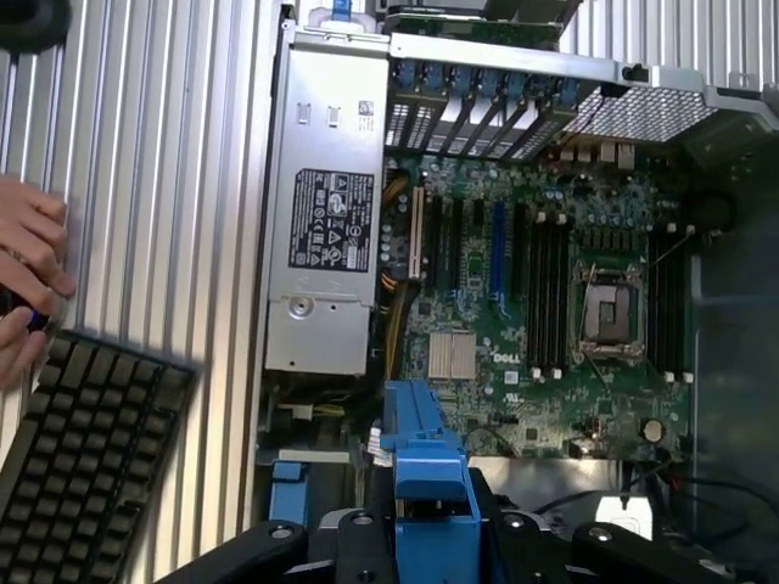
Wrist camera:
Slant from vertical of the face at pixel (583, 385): 87 degrees
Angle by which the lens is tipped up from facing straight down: 6 degrees
